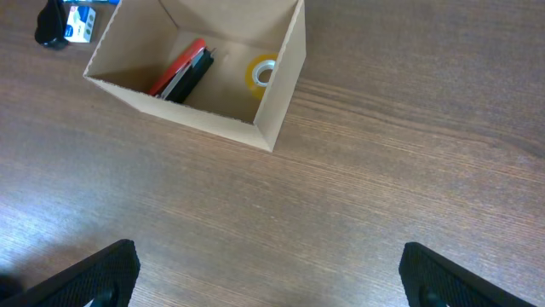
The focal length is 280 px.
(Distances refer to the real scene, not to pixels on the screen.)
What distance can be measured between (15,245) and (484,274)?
1.835 feet

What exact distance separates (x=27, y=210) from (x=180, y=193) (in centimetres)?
22.0

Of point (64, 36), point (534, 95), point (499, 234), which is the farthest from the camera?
point (64, 36)

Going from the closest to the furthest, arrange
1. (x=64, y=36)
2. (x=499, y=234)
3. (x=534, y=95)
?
(x=499, y=234)
(x=534, y=95)
(x=64, y=36)

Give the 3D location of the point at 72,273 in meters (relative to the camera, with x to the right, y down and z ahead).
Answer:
(-0.049, 0.030, 0.068)

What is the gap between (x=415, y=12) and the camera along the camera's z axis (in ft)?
1.141

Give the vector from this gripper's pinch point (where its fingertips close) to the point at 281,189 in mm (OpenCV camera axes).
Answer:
(14, 9, 231)

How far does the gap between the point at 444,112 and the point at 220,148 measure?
268 millimetres

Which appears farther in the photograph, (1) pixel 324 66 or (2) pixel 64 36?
(2) pixel 64 36

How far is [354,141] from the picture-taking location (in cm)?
32.5

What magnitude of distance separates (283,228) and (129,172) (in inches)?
8.37

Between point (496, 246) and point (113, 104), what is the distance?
1.613 ft

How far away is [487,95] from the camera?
31.4 centimetres

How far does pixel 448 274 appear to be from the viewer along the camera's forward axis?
71 millimetres

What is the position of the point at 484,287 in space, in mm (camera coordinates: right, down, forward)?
(49, 31, 63)

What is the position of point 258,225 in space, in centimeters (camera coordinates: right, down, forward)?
(-1.3, 8.5, 32.1)

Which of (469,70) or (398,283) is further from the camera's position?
(469,70)

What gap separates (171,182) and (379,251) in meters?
0.256

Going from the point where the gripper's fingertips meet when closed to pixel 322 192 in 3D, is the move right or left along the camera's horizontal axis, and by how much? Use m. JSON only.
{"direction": "right", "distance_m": 0.060}

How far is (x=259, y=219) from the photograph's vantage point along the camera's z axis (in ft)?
1.057

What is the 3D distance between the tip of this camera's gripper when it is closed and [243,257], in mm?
239

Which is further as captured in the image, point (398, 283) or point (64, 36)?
point (64, 36)

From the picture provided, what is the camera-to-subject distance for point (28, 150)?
0.390 metres

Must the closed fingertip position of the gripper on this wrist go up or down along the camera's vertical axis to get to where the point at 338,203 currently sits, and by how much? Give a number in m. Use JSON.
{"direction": "down", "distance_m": 0.023}

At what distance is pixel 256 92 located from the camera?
1.153ft

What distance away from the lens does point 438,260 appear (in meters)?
0.076

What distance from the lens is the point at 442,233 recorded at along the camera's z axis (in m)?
0.290
